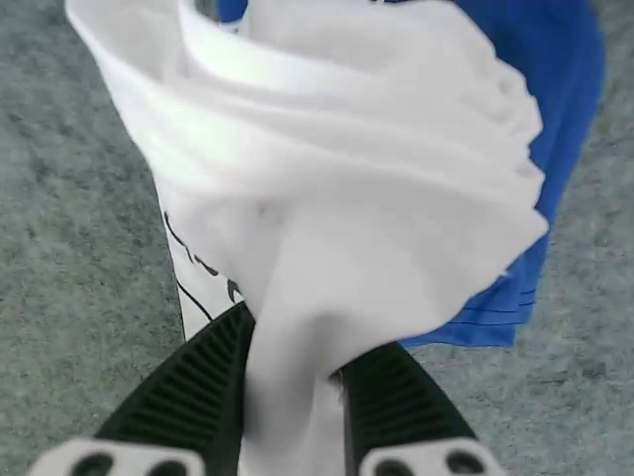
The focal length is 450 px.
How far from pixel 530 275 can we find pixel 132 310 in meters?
0.202

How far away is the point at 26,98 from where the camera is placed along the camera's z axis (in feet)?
0.650

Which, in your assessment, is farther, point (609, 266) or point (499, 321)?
point (609, 266)

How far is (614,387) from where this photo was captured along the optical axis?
0.262 meters

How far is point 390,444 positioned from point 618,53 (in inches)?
8.26

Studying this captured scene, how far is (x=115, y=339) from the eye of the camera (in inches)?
9.43

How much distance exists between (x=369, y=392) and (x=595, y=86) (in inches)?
6.19

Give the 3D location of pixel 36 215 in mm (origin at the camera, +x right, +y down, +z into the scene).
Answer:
(-140, -11, 216)

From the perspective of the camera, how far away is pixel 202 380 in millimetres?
95

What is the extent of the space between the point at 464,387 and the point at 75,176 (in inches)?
9.15

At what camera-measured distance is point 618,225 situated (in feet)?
0.748

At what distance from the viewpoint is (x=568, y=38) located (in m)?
0.171

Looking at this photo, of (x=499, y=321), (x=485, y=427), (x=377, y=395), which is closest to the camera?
(x=377, y=395)

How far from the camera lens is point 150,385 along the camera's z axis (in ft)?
0.299

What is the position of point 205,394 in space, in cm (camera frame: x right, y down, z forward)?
(-2.5, 3.2, 9.2)

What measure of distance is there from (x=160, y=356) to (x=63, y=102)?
5.32 inches

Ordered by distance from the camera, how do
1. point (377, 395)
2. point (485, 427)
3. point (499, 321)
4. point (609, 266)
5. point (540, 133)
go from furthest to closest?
point (485, 427) → point (609, 266) → point (499, 321) → point (540, 133) → point (377, 395)

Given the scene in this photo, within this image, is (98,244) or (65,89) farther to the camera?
(98,244)

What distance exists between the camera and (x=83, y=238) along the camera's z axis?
220mm

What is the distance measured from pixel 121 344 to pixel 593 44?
0.853ft

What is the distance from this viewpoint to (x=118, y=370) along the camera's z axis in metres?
0.246

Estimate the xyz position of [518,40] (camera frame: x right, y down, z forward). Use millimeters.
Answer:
(74, -76, 173)

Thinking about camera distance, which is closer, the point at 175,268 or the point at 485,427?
the point at 175,268
